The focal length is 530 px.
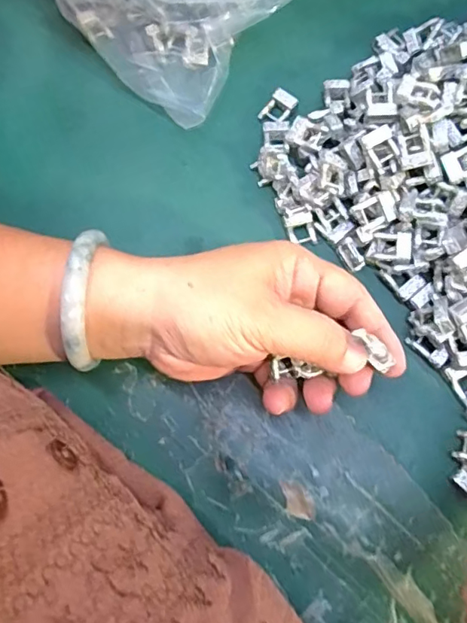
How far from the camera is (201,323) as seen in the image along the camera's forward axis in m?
0.23

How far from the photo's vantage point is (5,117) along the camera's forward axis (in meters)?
0.33

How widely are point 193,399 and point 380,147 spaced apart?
0.17m

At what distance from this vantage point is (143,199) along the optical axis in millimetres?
318

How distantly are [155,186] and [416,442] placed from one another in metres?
0.21

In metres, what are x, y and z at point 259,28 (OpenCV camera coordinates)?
(0.018, -0.195, 0.347)

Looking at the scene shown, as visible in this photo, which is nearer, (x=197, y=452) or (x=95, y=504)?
(x=95, y=504)

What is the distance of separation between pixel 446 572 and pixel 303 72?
11.62 inches

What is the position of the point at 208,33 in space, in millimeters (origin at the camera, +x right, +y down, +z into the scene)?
(-16, -182, 330)

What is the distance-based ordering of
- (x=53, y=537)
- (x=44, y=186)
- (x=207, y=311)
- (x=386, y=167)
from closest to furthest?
(x=53, y=537)
(x=207, y=311)
(x=386, y=167)
(x=44, y=186)

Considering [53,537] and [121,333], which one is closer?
[53,537]

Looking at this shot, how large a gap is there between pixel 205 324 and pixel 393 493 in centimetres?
14.3

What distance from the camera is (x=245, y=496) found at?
11.37 inches

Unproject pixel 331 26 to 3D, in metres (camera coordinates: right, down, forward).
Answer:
(0.066, -0.191, 0.338)

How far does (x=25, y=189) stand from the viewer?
321mm

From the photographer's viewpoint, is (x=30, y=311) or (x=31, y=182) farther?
(x=31, y=182)

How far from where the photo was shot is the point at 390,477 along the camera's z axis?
291mm

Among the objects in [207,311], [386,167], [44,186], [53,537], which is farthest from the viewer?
[44,186]

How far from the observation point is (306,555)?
0.28m

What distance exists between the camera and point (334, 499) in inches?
11.32

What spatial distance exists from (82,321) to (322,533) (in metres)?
0.16

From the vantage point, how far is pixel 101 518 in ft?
0.62

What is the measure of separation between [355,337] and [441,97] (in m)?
0.15
